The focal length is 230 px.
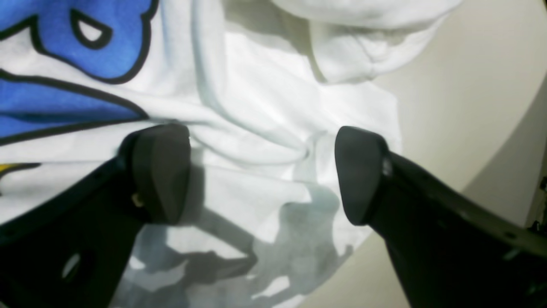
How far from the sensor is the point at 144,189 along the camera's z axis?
71 mm

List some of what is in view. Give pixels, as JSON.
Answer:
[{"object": "blue letters", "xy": [64, 102]}]

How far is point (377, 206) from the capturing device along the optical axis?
0.244 ft
